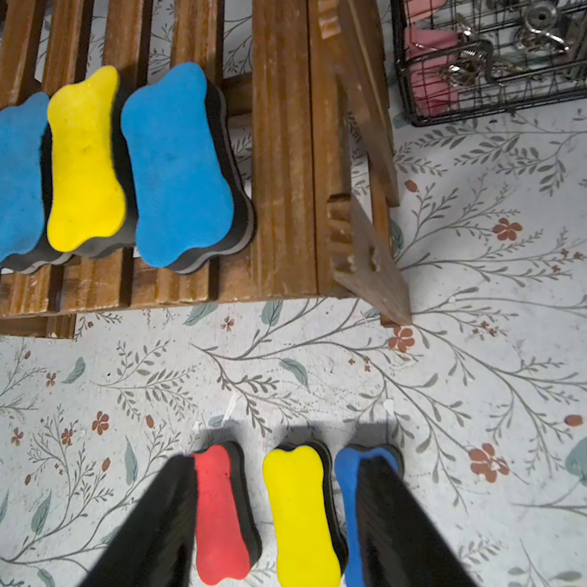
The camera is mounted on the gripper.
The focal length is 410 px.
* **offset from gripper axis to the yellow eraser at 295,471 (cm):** right by 0.9, down by 13.9
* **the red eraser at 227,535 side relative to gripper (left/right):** left
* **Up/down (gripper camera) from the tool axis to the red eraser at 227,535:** down
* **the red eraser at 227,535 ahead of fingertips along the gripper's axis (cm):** 8.9
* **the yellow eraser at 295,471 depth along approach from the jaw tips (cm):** 10.2
